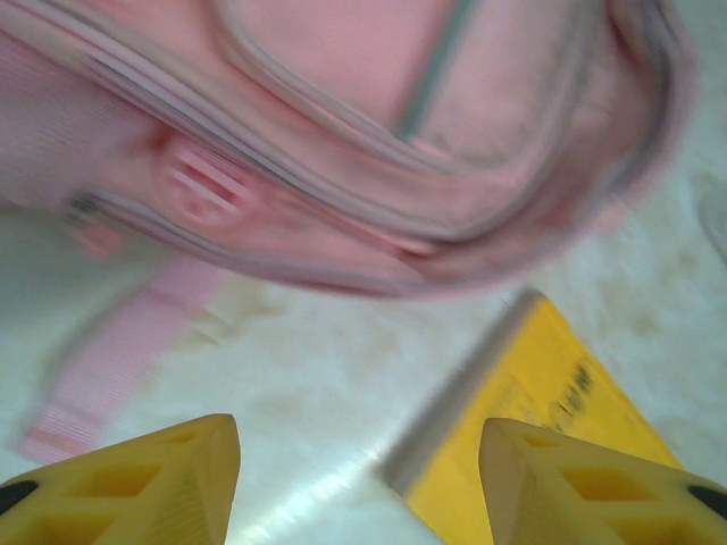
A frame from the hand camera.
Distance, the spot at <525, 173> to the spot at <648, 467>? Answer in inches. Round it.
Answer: The vector from the spot at <525, 173> to the spot at <648, 467> has a length of 7 in.
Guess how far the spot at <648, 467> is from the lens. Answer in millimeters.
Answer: Seen from the camera, the spot at <648, 467> lies at a depth of 70 mm.
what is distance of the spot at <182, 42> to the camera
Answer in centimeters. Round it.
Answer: The camera sees the spot at <182, 42> at a depth of 15 cm.
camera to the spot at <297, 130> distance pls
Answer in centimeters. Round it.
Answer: Looking through the camera, the spot at <297, 130> is about 17 cm away.
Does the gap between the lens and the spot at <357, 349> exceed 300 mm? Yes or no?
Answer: no
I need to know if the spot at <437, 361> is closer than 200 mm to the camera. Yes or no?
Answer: no
